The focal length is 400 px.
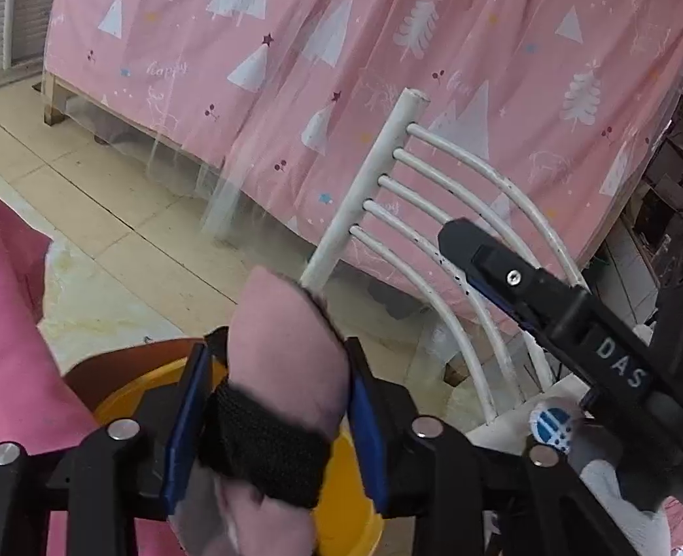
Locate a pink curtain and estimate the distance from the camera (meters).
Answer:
(337, 4), 0.880 meters

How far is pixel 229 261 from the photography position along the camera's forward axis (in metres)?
1.252

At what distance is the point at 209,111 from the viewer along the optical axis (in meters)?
1.052

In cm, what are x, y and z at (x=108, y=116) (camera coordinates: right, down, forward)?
(-88.6, -62.7, 127.9)

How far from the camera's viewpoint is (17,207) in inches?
38.62

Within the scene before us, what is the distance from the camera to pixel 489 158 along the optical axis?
1.026 meters

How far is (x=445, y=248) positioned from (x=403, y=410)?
87 mm

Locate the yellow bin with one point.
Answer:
(134, 394)

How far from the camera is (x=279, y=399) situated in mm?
95

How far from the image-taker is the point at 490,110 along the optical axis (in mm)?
967

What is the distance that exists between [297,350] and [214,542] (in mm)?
52

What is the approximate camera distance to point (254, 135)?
3.468 ft

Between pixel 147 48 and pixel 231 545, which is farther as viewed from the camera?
pixel 147 48

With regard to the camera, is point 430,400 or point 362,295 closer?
point 430,400

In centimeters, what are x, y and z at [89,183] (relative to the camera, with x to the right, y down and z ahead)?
(-88.3, -33.3, 119.0)

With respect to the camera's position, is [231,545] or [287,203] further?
[287,203]

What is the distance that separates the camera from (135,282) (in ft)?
3.412

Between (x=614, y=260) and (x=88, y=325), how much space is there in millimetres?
2092

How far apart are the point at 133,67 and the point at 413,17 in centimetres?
88.2
